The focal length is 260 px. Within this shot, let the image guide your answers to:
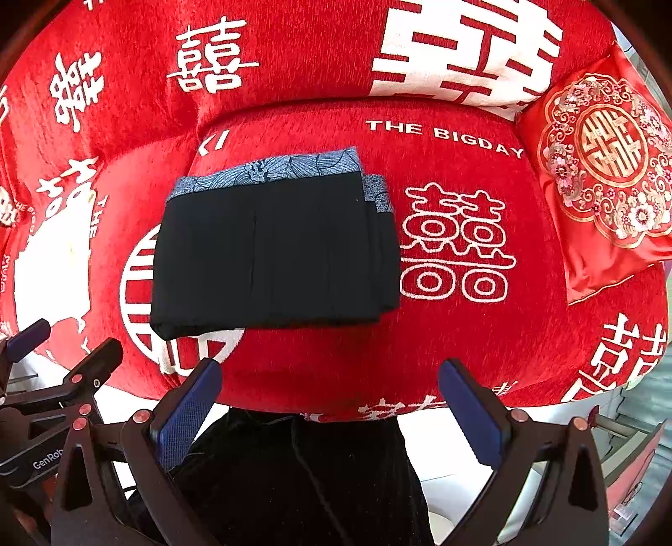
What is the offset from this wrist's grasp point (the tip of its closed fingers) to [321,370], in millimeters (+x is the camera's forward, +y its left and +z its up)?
(193, 16, -70)

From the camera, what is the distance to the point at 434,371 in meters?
0.315

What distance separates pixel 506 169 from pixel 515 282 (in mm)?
212

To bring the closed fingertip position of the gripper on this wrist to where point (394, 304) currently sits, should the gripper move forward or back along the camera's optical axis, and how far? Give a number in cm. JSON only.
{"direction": "forward", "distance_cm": 15.0}

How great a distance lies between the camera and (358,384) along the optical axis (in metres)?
0.321

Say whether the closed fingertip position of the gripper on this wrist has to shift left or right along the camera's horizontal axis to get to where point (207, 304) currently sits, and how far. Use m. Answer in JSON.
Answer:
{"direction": "left", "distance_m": 0.143}

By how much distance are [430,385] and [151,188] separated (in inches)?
23.41

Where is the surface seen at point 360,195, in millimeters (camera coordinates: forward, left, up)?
(271, -31, 102)

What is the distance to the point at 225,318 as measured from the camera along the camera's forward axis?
266 mm

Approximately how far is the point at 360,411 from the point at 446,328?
6.35 inches

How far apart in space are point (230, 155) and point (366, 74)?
0.271 meters

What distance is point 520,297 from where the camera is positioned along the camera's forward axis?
1.038 feet

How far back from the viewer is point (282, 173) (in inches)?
11.00

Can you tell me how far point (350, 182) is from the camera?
0.885 feet

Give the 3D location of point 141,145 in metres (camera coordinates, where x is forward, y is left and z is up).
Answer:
(0.410, 0.445, 0.331)

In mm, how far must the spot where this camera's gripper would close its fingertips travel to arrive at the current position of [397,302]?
171

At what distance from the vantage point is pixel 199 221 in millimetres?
282

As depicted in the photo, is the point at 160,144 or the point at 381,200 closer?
the point at 381,200

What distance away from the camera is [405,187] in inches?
13.72

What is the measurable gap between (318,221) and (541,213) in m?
0.394

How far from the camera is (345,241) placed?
269 millimetres

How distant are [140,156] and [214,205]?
37.3 cm

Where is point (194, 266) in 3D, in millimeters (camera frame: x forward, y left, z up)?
(276, 165, 26)
